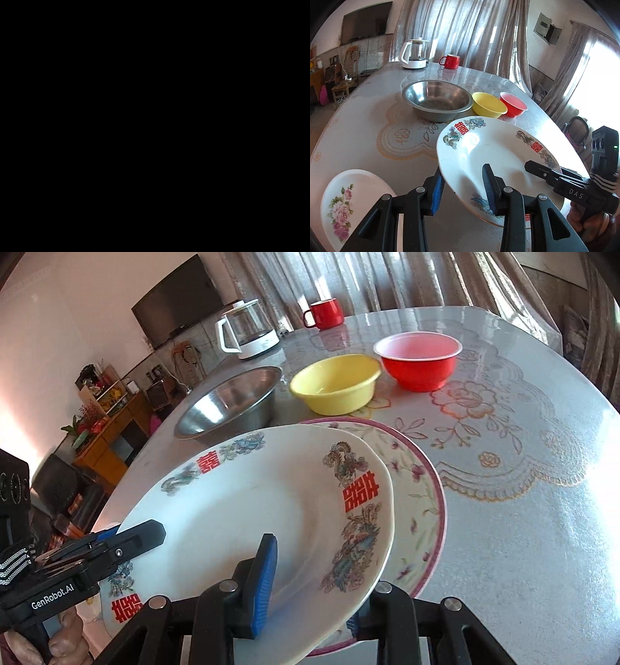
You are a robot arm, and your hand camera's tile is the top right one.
- What distance separates the steel bowl at (x=437, y=99) from the camera? In m, please. A rough figure will do. Just the number.
= 0.32
- What distance separates pixel (x=435, y=129) from the camera? In m, please. A rough figure will do. Just the number.
= 0.26
- What distance separates the yellow bowl at (x=489, y=104) from the camera? In m, please. A rough figure will do. Just the number.
= 0.38
- What distance separates the white kettle at (x=414, y=54) from the camera? In m, please. A rough figure will do. Just the number.
= 0.46
- What distance separates pixel (x=402, y=93) from the camera? In m, please. A rough figure will do. Just the number.
= 0.23
- What distance separates pixel (x=468, y=174) from the camera? In m, please. A rough figure will do. Just the number.
= 0.13
